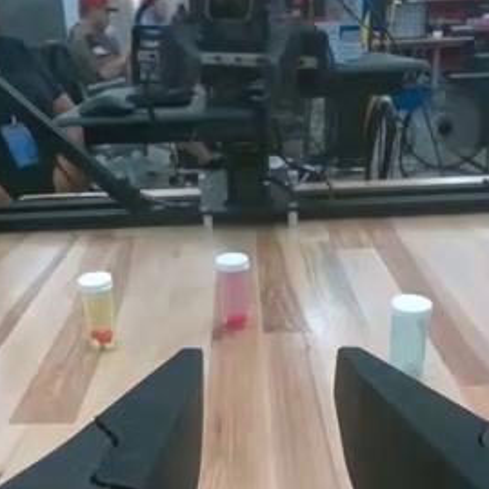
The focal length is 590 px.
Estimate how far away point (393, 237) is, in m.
0.687
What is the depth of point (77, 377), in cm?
44.5
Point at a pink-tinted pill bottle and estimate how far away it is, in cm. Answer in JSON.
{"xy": [235, 295], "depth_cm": 49.1}
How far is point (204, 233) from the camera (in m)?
0.737
